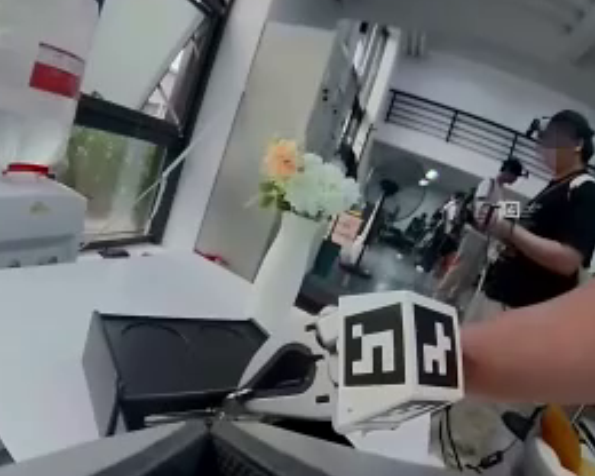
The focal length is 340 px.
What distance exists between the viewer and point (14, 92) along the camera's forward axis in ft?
1.753

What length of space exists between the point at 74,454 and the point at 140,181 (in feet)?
7.250

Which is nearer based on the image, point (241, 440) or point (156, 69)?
point (241, 440)

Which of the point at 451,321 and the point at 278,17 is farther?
the point at 278,17

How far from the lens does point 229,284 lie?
844mm

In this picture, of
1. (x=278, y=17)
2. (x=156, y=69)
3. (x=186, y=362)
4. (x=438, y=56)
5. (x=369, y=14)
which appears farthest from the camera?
(x=438, y=56)

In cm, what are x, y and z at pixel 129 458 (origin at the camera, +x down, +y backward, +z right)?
(5.5, -6.8, -3.8)

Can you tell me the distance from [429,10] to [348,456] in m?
3.500

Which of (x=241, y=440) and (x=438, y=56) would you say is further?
(x=438, y=56)

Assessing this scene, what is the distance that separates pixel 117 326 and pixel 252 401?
0.186 m

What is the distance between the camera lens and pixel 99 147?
5.253 ft

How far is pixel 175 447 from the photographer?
7.9 cm

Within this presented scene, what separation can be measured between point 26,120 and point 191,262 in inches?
21.25

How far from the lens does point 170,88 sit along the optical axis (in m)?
1.951

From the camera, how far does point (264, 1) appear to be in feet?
6.034

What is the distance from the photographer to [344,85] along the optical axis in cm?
224.3

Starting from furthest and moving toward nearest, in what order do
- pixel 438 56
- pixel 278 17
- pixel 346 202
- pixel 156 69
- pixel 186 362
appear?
1. pixel 438 56
2. pixel 278 17
3. pixel 156 69
4. pixel 346 202
5. pixel 186 362

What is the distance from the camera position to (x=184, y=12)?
67.18 inches

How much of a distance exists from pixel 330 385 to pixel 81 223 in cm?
78.4

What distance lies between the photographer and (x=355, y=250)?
15.872 feet

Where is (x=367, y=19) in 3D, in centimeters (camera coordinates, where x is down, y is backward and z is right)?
(-192.6, -288.9, 69.8)

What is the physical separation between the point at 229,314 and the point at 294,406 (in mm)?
412

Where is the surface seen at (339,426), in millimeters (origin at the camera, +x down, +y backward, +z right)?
(131, -229, 34)
